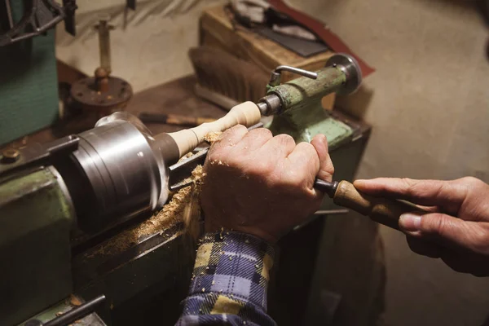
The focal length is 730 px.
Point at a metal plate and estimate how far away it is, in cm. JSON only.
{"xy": [102, 98], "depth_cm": 129.3}
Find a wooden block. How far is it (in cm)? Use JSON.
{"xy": [256, 48], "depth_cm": 146.4}
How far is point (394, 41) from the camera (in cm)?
145.5
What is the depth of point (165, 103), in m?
1.510
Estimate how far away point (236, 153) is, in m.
0.995
